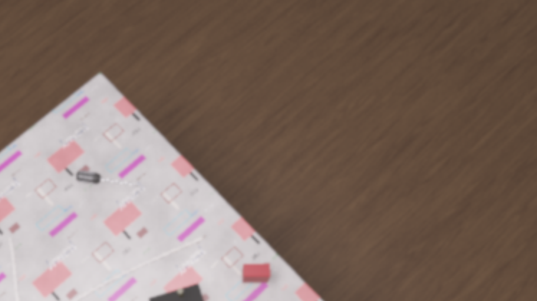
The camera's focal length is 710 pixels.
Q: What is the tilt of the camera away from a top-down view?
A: about 21 degrees
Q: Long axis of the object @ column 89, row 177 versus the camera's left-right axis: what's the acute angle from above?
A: about 8 degrees
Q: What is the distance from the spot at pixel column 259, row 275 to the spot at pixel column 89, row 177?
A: about 34.0cm
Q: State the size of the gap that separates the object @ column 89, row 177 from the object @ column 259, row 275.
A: about 22.9cm
